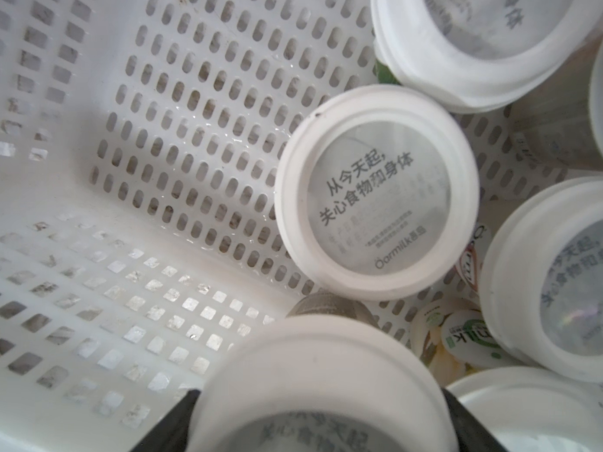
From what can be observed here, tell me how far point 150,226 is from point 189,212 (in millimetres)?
28

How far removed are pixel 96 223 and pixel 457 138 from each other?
0.629 feet

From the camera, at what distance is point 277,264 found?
182 millimetres

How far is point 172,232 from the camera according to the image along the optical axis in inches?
7.41

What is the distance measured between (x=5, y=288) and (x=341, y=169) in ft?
0.47

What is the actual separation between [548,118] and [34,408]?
0.22 m

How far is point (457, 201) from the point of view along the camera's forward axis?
0.09 metres

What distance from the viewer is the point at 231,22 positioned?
166mm

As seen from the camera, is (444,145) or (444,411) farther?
(444,145)

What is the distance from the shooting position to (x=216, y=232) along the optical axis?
18.8 cm

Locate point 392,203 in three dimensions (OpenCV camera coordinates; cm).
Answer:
(3.0, -0.7, 9.5)

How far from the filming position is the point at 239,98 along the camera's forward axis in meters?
0.17

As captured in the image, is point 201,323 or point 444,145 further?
point 201,323

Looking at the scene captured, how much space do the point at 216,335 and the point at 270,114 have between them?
115mm

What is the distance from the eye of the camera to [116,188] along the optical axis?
0.19 m

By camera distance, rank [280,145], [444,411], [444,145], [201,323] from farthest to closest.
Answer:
[280,145], [201,323], [444,145], [444,411]

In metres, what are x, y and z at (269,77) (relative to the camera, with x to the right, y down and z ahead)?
(-0.017, -0.077, 0.168)

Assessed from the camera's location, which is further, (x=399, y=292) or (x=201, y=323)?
(x=201, y=323)

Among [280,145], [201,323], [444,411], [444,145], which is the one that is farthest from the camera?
[280,145]

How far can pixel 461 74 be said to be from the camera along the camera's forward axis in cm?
8.5

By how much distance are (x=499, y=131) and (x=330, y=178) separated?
126mm

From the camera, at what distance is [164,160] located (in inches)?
7.09

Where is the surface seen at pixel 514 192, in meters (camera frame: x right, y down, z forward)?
(0.126, -0.019, 0.165)
